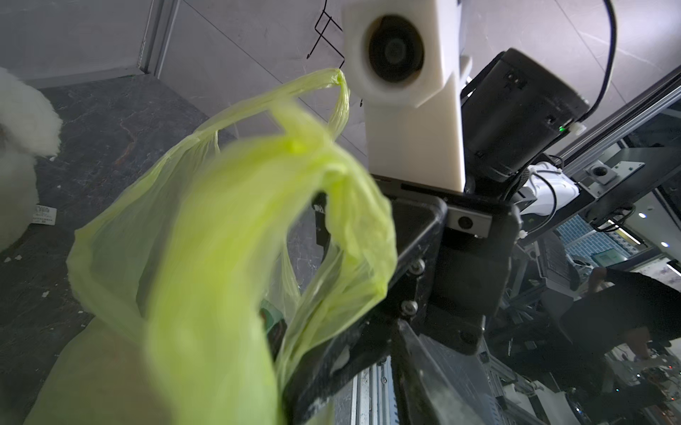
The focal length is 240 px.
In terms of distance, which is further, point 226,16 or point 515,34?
point 226,16

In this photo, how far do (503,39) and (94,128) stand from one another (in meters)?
0.845

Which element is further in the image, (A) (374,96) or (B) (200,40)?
(B) (200,40)

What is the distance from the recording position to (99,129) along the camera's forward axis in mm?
424

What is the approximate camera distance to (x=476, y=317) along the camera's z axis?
0.345 feet

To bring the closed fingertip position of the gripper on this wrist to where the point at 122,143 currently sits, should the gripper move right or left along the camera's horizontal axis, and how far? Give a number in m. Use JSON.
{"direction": "left", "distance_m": 0.399}

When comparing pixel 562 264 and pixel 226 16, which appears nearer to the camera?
pixel 226 16

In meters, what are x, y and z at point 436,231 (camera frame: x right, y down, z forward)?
(0.037, 0.010, 0.091)

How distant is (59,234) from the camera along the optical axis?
0.995 feet

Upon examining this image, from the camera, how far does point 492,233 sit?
0.329ft

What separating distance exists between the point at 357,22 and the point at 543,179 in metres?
0.347

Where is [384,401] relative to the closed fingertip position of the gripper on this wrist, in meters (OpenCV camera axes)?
(0.085, 0.304, 0.357)

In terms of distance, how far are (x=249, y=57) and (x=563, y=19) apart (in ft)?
2.368

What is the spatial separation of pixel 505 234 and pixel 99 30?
2.441ft

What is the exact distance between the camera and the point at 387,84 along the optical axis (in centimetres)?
8.1

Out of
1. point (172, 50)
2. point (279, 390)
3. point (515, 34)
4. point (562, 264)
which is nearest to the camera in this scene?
point (279, 390)

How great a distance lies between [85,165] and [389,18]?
0.512 meters

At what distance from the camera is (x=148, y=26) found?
1.851ft

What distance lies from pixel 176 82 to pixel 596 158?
1165 millimetres

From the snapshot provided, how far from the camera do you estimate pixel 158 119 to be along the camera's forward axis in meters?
0.528

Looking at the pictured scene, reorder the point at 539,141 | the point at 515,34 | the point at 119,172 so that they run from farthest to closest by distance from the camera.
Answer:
the point at 515,34, the point at 119,172, the point at 539,141

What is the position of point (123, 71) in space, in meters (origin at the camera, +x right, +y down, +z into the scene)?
(-0.506, -0.289, 0.555)

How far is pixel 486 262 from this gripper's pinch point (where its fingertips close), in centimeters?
6.9

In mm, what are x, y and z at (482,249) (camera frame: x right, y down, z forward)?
(61, 19, 103)

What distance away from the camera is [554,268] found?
66.9 cm

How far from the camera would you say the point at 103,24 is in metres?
0.474

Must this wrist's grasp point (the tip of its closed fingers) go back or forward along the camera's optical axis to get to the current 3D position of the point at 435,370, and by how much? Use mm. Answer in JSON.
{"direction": "back", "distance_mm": 27}
